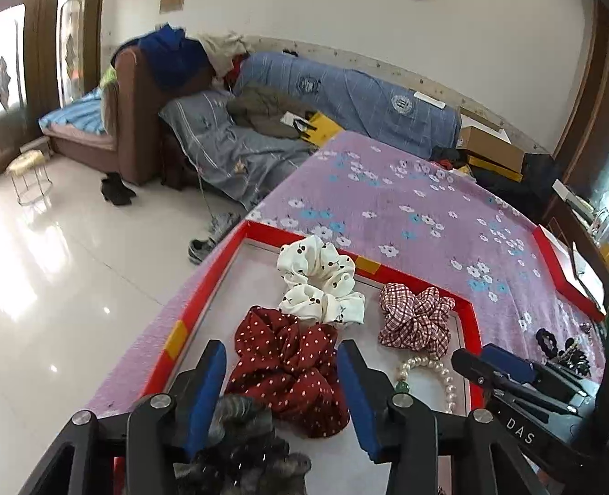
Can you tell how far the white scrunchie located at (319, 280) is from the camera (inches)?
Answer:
Roughly 9.2 inches.
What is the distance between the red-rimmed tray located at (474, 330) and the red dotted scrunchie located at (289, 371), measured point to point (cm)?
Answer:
Best guess: 21.2 centimeters.
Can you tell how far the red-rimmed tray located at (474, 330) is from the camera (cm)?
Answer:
The camera is 25.0 centimeters from the red-rimmed tray located at (474, 330).
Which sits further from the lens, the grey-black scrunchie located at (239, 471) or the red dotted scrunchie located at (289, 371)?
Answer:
The red dotted scrunchie is the farther one.
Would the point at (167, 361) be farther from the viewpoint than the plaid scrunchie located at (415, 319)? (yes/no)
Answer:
no
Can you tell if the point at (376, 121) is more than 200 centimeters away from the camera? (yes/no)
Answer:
no
